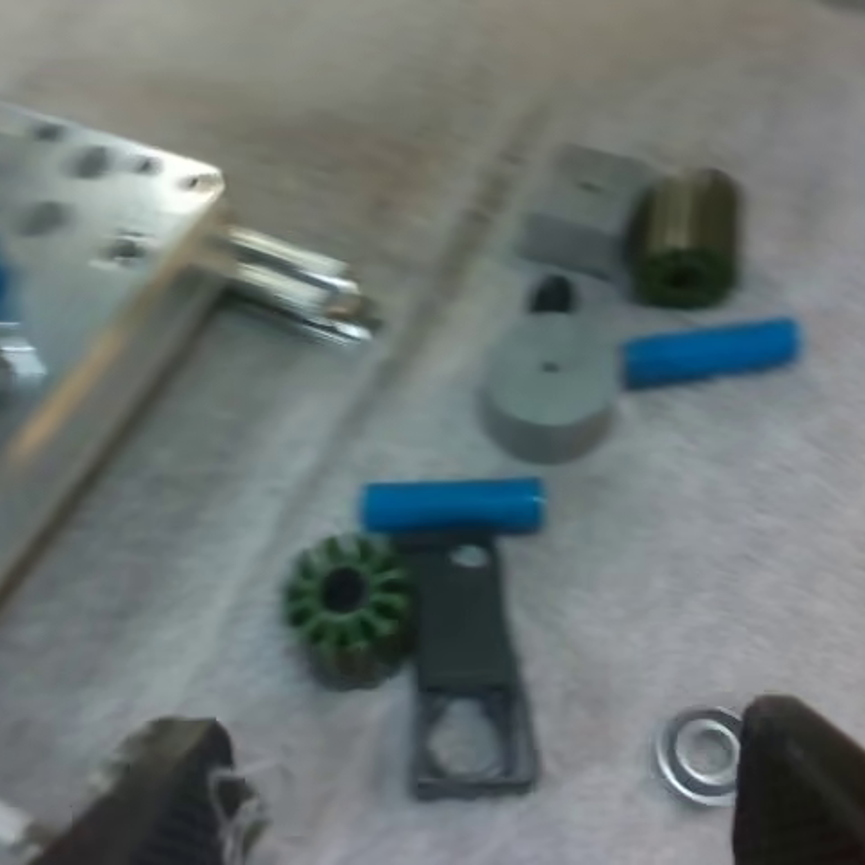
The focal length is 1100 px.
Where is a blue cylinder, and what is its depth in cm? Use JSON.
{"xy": [509, 505], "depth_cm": 38.1}
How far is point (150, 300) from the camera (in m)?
0.394
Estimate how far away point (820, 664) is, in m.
0.359
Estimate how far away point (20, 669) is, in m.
0.376
